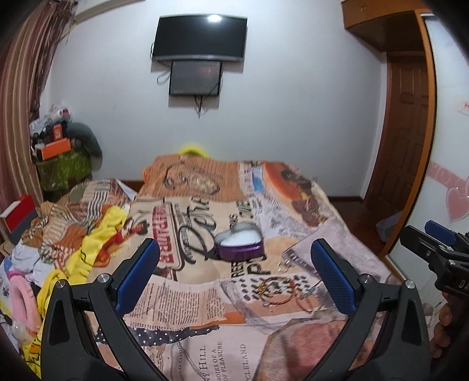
Compared with the TV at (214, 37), the purple heart-shaped box at (240, 243) is, in distance from the camera, closer.
For the purple heart-shaped box at (240, 243) versus the TV in the camera frame, the vertical direction is down.
